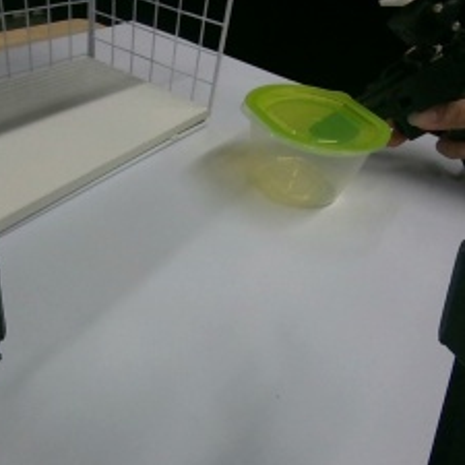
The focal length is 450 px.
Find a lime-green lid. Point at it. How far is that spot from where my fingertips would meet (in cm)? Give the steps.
Where the fingertips would meet: at (218, 268), depth ≈ 11.4 cm
Lime-green lid: at (313, 116), depth ≈ 36.3 cm
Ahead = object depth − fingertip depth = 36.3 − 11.4 = 24.9 cm
Right of the fingertips ≈ 9.8 cm
Down from the fingertips ≈ -10.6 cm
Distance = √(ahead² + right² + down²) = √(24.9² + 9.8² + (-10.6)²) = 28.8 cm
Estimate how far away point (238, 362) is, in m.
0.23
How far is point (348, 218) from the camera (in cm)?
34.5
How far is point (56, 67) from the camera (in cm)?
44.2
